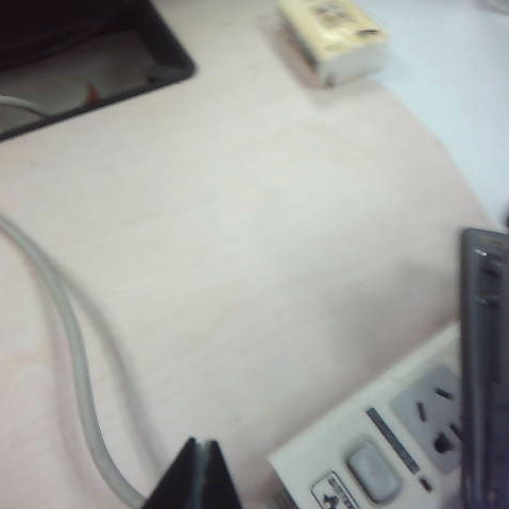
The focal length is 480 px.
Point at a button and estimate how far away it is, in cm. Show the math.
Location: (374, 473)
Edges: (359, 483), (389, 461)
Apparent size = √((389 − 359)² + (483 − 461)²) = 37 px
Real size ≈ 1.5 cm
Distance from the camera = focal length × real size / apparent size = 480 × 1.5 / 37 = 19.5 cm
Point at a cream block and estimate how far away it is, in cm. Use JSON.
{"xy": [334, 36], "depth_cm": 34.1}
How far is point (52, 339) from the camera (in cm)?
25.7
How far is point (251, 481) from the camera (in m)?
0.224
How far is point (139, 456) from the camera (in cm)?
22.9
